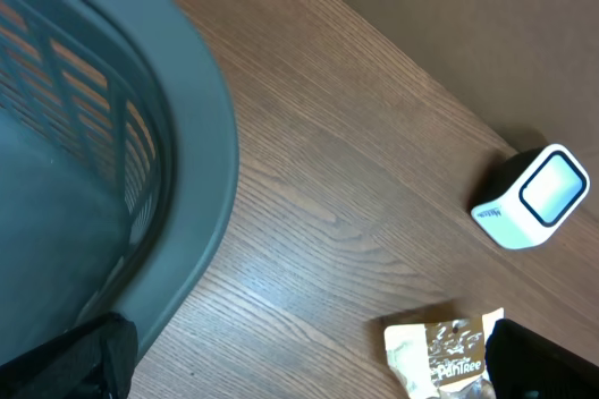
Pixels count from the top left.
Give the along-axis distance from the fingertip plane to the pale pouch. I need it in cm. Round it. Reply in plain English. The fingertips would draw level with the pale pouch after a forward move of 22 cm.
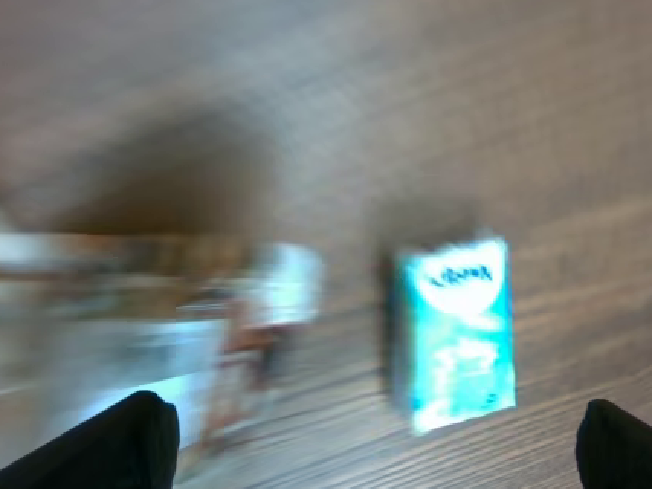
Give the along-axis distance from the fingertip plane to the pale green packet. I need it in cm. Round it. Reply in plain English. The fingertips would draw level with the pale green packet after a forward move of 9 cm.
